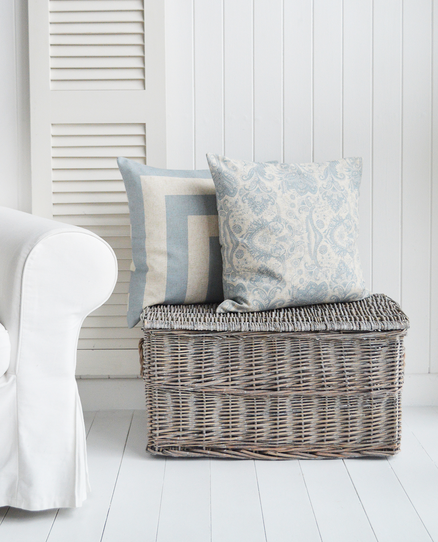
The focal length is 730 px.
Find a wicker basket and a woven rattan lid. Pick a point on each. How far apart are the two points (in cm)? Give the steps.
Wicker basket: pixel (273, 381), depth ≈ 208.8 cm
Woven rattan lid: pixel (282, 317), depth ≈ 208.2 cm
Offset across the image ≈ 18.4 cm
Depth offset = 208.8 - 208.2 = 0.6 cm
Distance = √(offset across the image² + depth offset²) = √(18.4² + 0.6²) = 18.4 cm
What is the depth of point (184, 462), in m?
2.129
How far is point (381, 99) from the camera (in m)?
2.520
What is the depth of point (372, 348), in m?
2.086
